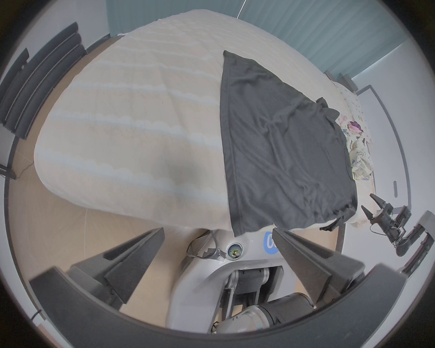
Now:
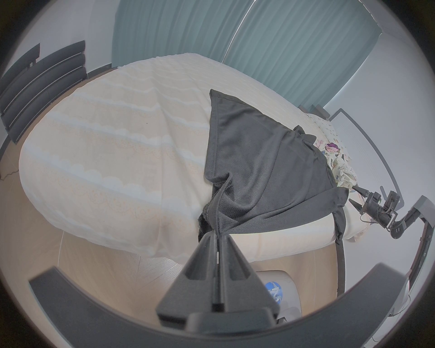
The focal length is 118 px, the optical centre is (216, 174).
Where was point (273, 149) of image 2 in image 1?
[291, 127]
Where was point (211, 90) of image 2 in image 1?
[225, 51]
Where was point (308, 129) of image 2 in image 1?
[332, 101]
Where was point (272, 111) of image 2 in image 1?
[295, 77]
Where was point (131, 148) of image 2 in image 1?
[138, 137]
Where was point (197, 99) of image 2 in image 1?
[207, 66]
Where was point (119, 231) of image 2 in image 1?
[138, 216]
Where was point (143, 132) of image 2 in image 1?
[148, 116]
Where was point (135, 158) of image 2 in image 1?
[144, 147]
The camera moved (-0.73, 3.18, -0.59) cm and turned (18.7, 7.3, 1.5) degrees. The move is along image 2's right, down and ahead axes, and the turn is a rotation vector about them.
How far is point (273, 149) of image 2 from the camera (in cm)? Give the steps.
Same point in image 1: (291, 127)
Lens distortion: too large to triangulate
Estimated depth ≈ 25.9 cm
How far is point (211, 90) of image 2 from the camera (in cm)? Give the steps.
Same point in image 1: (225, 51)
Lens distortion: too large to triangulate
Estimated depth ≈ 30.3 cm
